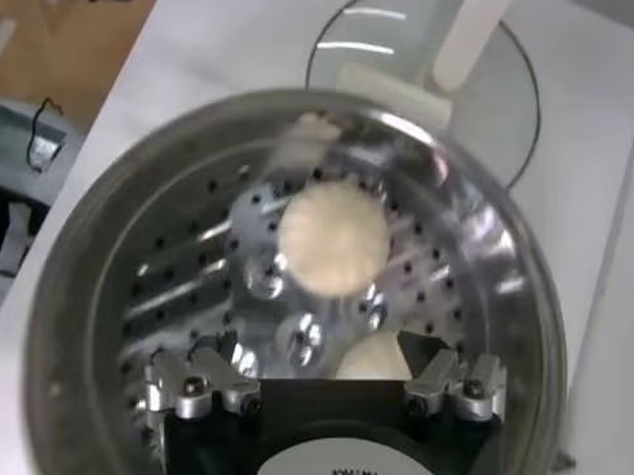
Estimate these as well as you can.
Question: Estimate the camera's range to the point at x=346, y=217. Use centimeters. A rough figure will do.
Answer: 27 cm

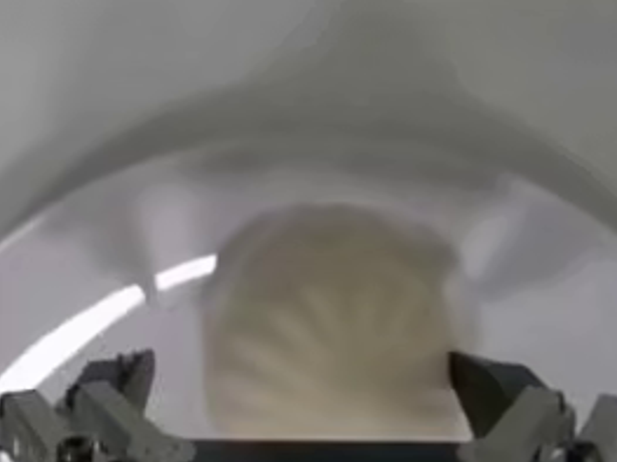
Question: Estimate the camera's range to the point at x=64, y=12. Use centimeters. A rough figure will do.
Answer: 25 cm

